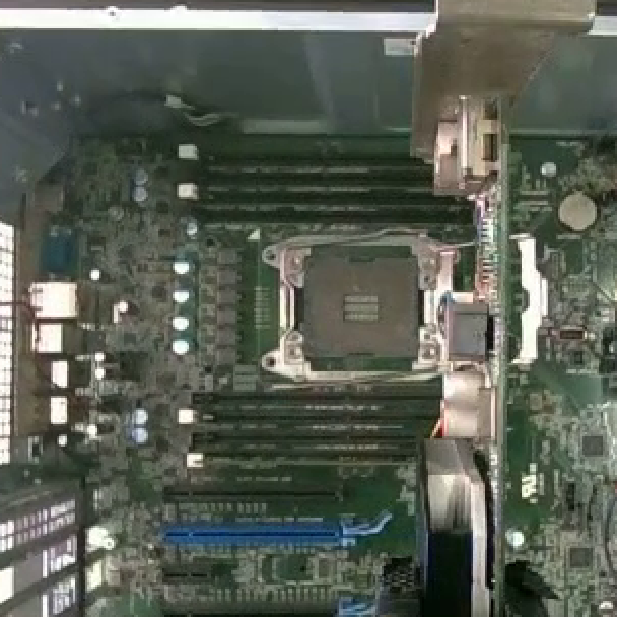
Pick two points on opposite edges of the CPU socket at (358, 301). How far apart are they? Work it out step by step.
True size: about 7.4 cm
Edge pixels: (358, 238), (358, 380)
Apparent size = 380 - 238 = 142 px
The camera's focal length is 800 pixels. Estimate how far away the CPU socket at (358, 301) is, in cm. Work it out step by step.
Distance = focal length * true size / apparent size = 800 * 7.4 / 142 = 41.7 cm
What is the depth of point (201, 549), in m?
0.410
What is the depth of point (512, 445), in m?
0.418
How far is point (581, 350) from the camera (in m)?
0.420
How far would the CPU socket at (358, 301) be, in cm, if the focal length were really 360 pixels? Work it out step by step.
Distance = focal length * true size / apparent size = 360 * 7.4 / 142 = 18.8 cm
